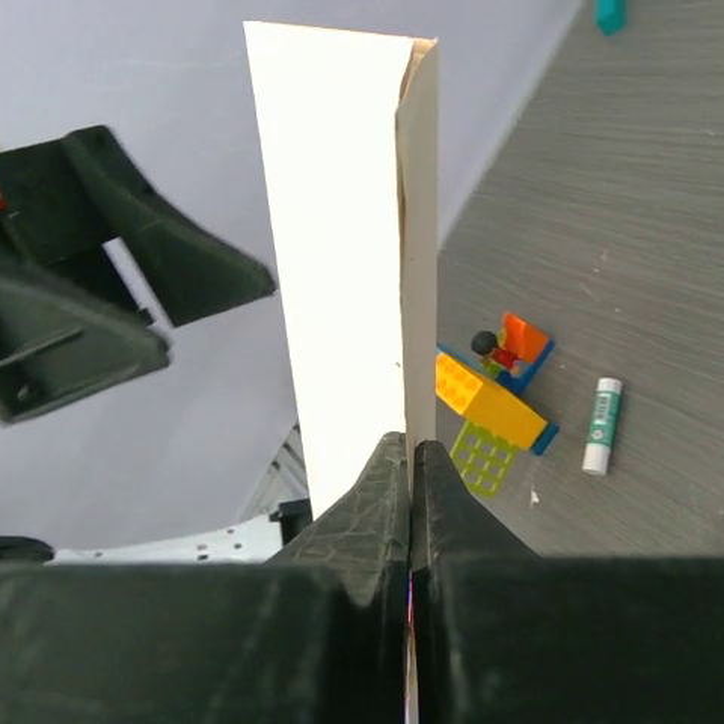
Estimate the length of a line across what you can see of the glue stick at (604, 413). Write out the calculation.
Real size ≈ 8.2 cm
Edge pixels: (594, 474), (611, 379)
Apparent size = √((611 - 594)² + (474 - 379)²) = 97 px
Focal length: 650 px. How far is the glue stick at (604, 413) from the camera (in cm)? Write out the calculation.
Distance = focal length × real size / apparent size = 650 × 8.2 / 97 = 54.9 cm
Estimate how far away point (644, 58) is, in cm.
69.8
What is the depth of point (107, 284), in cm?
30.2
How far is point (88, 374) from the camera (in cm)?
24.5
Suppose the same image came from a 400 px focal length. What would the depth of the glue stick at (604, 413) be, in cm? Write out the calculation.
Distance = focal length × real size / apparent size = 400 × 8.2 / 97 = 33.8 cm
